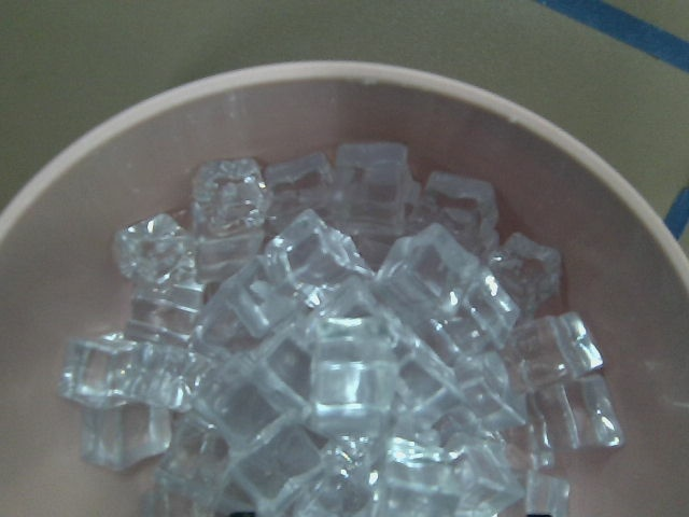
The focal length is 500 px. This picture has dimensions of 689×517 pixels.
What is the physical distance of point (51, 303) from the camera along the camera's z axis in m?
0.14

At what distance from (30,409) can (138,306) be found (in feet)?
0.14

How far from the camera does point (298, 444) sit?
0.525 feet

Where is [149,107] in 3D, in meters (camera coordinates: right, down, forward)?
(-0.042, -0.032, 0.107)

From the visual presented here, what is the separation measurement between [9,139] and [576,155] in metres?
0.21

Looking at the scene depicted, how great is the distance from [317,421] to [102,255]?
8.4cm

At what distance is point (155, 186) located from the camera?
148 millimetres

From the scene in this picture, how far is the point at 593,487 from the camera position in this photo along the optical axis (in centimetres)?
16.4

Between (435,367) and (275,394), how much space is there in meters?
0.05

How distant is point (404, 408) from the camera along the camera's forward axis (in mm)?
158

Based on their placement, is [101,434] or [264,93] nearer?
[264,93]

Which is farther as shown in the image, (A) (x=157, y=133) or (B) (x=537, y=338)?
(B) (x=537, y=338)

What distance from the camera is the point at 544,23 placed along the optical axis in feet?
0.63

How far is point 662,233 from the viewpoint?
0.11m

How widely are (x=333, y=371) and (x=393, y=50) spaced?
0.416ft

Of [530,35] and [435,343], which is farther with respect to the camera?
[530,35]

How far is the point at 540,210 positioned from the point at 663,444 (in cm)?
7.4

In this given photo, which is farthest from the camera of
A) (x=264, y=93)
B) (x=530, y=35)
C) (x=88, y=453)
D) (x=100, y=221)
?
(x=530, y=35)

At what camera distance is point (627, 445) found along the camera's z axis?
15.4 cm

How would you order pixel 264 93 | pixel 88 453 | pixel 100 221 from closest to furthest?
pixel 264 93
pixel 100 221
pixel 88 453

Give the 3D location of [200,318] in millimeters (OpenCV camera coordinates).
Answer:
(-49, 21, 167)

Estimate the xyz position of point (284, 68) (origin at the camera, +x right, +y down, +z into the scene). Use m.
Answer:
(-0.013, -0.040, 0.105)

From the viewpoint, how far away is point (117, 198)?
0.453 feet
